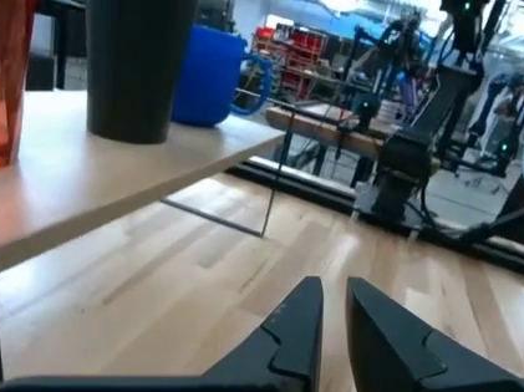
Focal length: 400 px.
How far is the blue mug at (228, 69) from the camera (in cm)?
38.7
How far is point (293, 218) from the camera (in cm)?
66.1
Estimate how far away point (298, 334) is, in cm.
7.2
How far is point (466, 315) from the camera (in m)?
0.512
